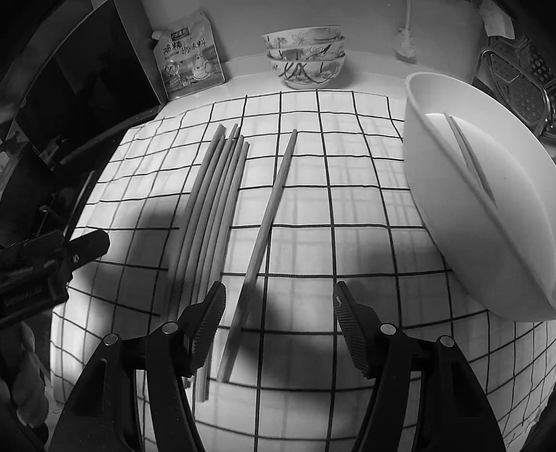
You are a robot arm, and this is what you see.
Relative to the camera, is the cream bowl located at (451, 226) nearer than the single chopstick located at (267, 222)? yes
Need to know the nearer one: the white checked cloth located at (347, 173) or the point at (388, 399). the point at (388, 399)
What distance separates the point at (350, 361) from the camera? 11.5 cm
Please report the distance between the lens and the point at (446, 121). 17.6 cm
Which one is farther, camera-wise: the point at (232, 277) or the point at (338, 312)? the point at (232, 277)
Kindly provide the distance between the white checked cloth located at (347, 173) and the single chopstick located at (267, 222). 8.6 cm
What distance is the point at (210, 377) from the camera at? 11.8 cm
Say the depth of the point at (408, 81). 12.1 cm
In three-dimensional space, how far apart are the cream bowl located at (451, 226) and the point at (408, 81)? 13.0 cm
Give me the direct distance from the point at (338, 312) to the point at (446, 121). 26.6 cm
